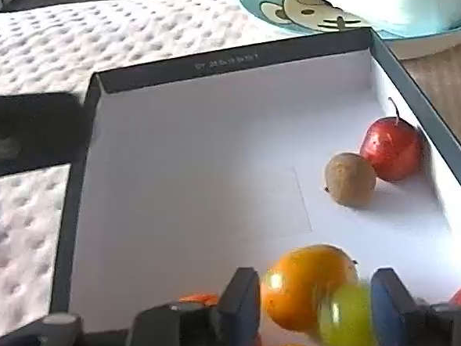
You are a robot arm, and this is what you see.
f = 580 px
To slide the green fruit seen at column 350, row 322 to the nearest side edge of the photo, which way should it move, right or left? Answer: right
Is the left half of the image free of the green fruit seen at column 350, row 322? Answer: yes
